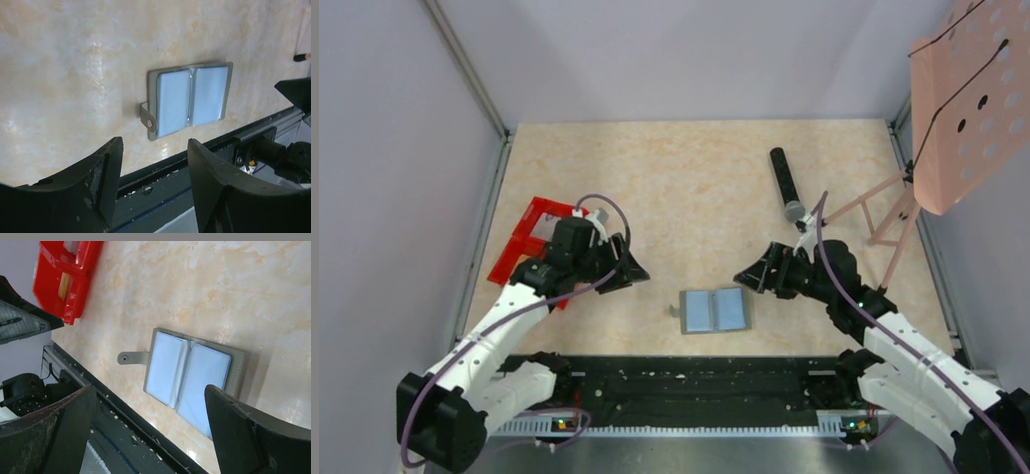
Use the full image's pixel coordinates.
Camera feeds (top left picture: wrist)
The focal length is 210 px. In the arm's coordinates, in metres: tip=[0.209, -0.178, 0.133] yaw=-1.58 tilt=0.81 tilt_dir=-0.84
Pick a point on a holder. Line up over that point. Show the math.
Holder: pixel (192, 99)
Spot straight below the gripper: (88, 104)
Gap right in the picture ≈ 0.162 m
Gap up in the picture ≈ -0.021 m, after correcting for the viewing angle (in raw pixels, the point is above the landing spot)
Picture right, in the arm's axes = (cos(yaw), sin(yaw)) = (cos(-1.58), sin(-1.58)) = (-0.009, -1.000)
Picture up, in the arm's axes = (-sin(yaw), cos(yaw)) = (1.000, -0.009)
Move = gap right * picture right + gap up * picture up = 0.162 * (-0.009, -1.000) + (-0.021) * (1.000, -0.009) = (-0.022, -0.162) m
New position = tip + move = (0.209, -0.178) + (-0.022, -0.162) = (0.187, -0.340) m
Distance to move = sqrt((-0.022)^2 + (-0.162)^2) = 0.163 m
Lined up already (within 0.02 m)? 0.163 >= 0.02, so no
